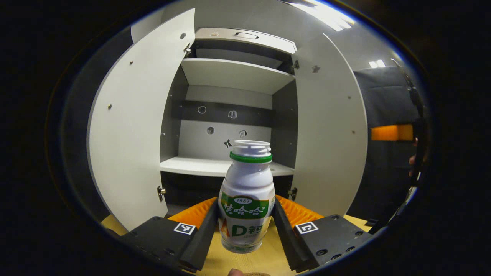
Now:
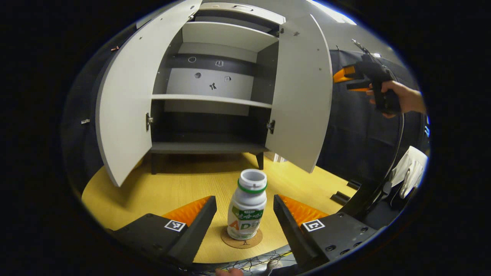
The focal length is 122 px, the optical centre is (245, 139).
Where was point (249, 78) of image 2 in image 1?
[266, 131]
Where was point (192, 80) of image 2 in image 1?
[205, 136]
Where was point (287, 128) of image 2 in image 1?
[310, 200]
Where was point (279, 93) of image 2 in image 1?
[302, 157]
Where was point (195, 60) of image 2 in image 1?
[205, 111]
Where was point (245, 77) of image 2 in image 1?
[262, 130]
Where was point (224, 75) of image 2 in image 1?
[239, 129]
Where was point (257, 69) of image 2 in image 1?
[274, 117]
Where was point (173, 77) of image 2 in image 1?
[183, 132]
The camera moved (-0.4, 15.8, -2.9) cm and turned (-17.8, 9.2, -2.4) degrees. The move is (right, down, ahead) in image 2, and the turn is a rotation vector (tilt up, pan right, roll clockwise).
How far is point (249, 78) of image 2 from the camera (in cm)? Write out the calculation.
Same point in image 1: (266, 131)
Lens distortion: too large to triangulate
Depth by eye ≈ 66.9 cm
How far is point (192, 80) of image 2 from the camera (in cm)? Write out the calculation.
Same point in image 1: (205, 136)
Lens distortion: too large to triangulate
Depth by eye ≈ 55.1 cm
